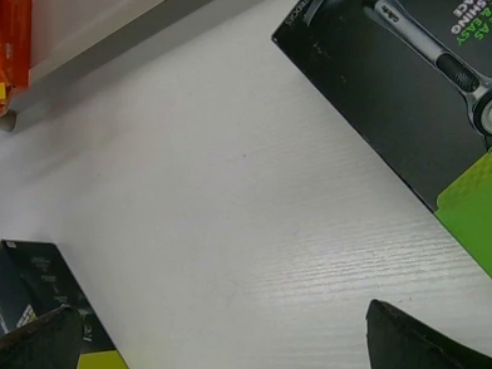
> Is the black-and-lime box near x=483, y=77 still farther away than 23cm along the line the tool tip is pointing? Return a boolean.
false
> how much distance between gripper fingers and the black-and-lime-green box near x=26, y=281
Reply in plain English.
Right now, the black-and-lime-green box near x=26, y=281 is 31.8cm from the gripper tips.
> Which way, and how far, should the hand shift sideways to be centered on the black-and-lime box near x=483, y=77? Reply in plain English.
The left/right gap between the gripper fingers and the black-and-lime box near x=483, y=77 measures 10.9cm to the right.
